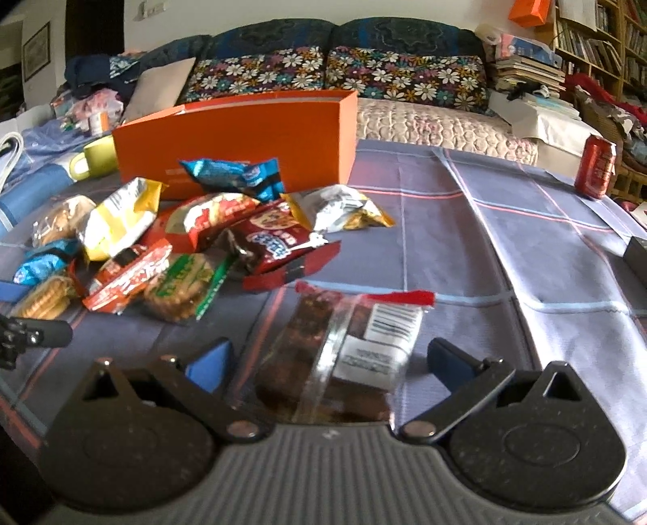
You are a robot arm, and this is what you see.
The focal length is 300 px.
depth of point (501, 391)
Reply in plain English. 73mm, roughly.
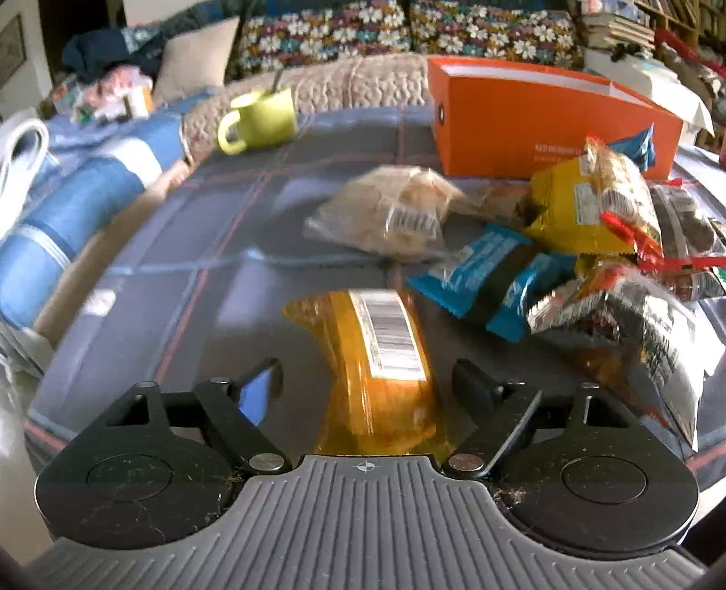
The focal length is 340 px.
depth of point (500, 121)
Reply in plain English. 265mm, roughly.
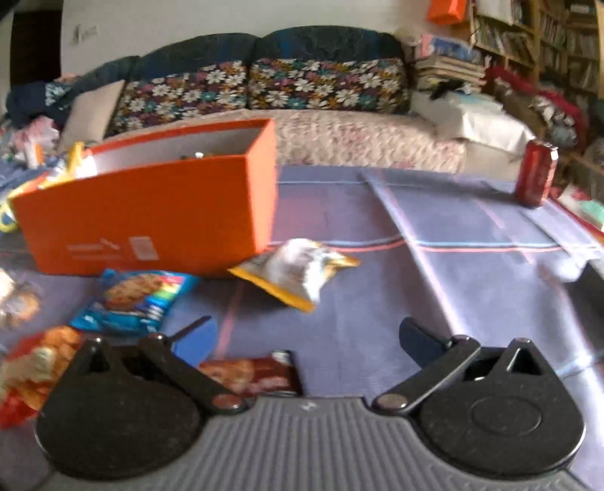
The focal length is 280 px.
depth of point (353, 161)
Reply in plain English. 785mm, roughly.
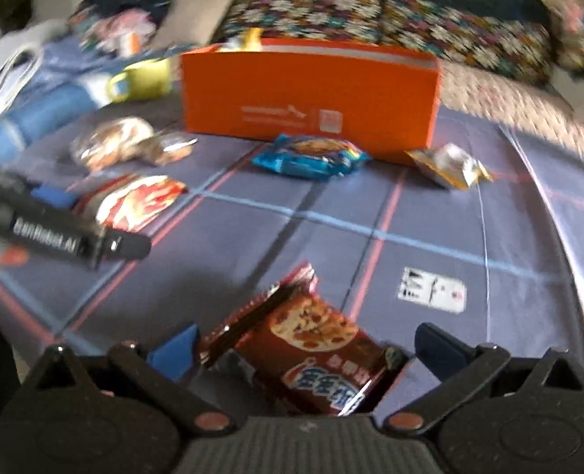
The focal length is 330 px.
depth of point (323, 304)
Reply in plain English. 136mm, roughly.
